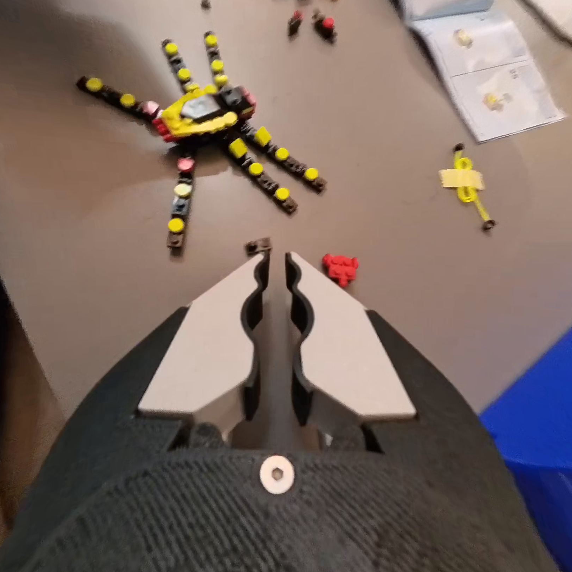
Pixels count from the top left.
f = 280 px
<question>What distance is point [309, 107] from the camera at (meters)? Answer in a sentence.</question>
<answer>From where the picture was taken, point [309, 107] is about 0.212 meters away.</answer>
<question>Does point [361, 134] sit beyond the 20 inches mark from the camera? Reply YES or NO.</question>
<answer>NO</answer>
